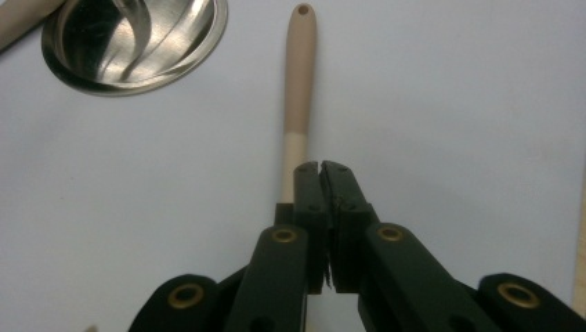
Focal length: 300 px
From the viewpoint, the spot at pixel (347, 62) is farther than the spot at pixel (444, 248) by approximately 5.0 cm.
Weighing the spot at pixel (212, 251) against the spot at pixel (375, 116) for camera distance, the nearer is the spot at pixel (212, 251).
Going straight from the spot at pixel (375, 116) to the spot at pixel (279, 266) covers 16.3 cm.
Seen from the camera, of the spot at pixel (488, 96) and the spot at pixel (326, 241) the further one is the spot at pixel (488, 96).
